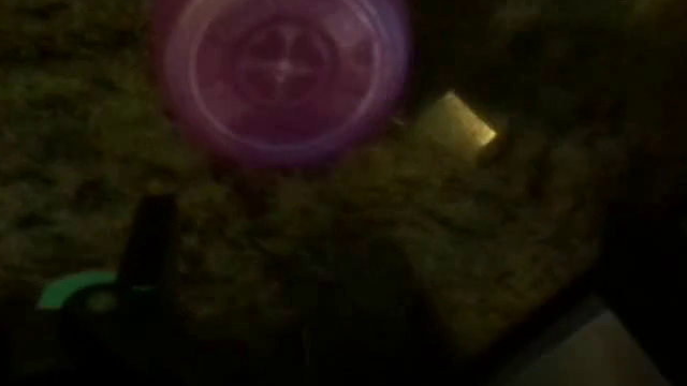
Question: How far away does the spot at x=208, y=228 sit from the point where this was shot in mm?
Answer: 297 mm or so.

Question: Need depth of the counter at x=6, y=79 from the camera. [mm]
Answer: About 255 mm.

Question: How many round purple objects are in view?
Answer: There is one round purple object.

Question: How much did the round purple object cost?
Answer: The photo can't show what the round purple object cost.

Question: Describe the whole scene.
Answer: This is a dark, blurry view of a mottled brownish surface with a round purple object near the top and a small shiny yellowish piece to its right. Dark shapes fill much of the lower part, with a teal-green curved piece at the lower left and a pale grey area at the lower right.

